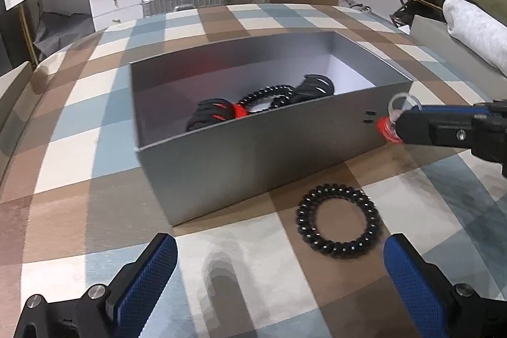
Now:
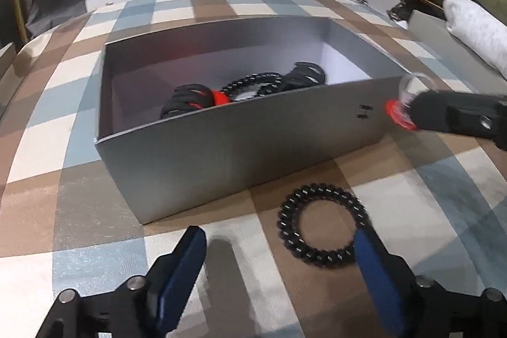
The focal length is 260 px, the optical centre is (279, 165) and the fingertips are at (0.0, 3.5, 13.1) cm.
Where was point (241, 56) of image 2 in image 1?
[254, 70]
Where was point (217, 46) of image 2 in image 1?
[232, 63]
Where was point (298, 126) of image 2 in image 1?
[310, 133]
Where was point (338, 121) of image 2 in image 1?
[346, 127]
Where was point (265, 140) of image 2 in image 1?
[282, 146]
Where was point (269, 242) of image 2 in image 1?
[289, 237]
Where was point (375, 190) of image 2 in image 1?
[384, 188]
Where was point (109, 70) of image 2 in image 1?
[134, 87]
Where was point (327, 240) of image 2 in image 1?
[341, 234]
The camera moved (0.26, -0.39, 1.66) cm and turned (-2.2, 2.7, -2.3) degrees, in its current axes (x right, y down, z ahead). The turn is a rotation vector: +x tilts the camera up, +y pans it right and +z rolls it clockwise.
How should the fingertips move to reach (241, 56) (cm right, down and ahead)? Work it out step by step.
Same point in image 1: (254, 70)
Lens distortion: small
Corrected for the turn = (254, 70) rotated by (2.2, -2.7, 2.3) degrees = (245, 57)
Disparity in x = 245 − 241 = 4 px, too small to triangulate
Depth by eye ≈ 18.6 cm
Right of the camera ≈ -2.9 cm
Down from the camera ≈ -8.4 cm
Offset = (right, down, depth) − fingertips = (-2.9, -8.4, 18.6) − (0.0, 3.5, 13.1) = (-2.9, -11.9, 5.5) cm
Between the fingers? no
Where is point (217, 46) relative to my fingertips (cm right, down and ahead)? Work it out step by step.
Same point in image 1: (232, 63)
Lens distortion: too large to triangulate
Depth by eye ≈ 17.0 cm
Right of the camera ≈ -4.5 cm
Down from the camera ≈ -8.6 cm
Offset = (right, down, depth) − fingertips = (-4.5, -8.6, 17.0) − (0.0, 3.5, 13.1) = (-4.5, -12.1, 3.9) cm
Between the fingers? no
